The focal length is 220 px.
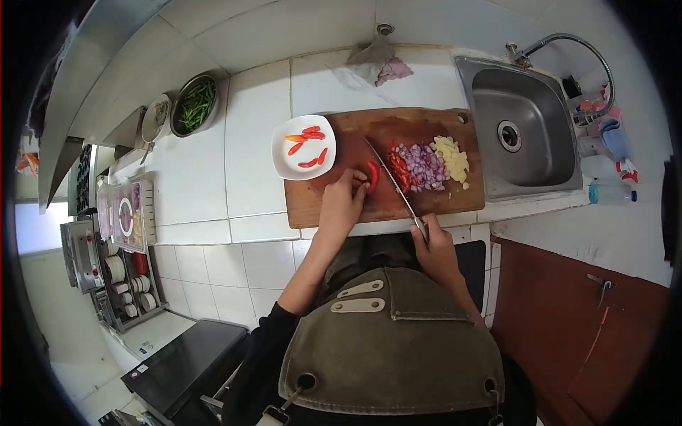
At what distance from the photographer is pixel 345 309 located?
23.4 cm

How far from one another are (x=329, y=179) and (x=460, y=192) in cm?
26.9

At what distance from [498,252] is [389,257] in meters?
1.345

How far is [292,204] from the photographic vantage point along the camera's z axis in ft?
1.404

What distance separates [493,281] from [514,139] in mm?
1205

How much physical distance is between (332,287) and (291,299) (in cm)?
9.0

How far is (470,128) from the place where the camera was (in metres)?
0.395

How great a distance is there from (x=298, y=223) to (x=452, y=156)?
13.21 inches

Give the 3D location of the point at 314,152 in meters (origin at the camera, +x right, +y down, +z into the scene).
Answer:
(-0.060, -0.113, 0.405)

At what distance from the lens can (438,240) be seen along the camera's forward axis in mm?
332

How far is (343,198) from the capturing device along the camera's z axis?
0.346 meters

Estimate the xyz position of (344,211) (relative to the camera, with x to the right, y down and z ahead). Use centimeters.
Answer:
(-0.2, 0.0, 34.4)

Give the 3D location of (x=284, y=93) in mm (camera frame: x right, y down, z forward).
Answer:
(-146, -281, 450)

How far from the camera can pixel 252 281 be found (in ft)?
4.663

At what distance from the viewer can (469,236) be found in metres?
1.294

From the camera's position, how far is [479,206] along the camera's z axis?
1.302 feet

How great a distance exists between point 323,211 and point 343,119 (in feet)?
0.638

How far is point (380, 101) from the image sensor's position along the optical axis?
43.2cm
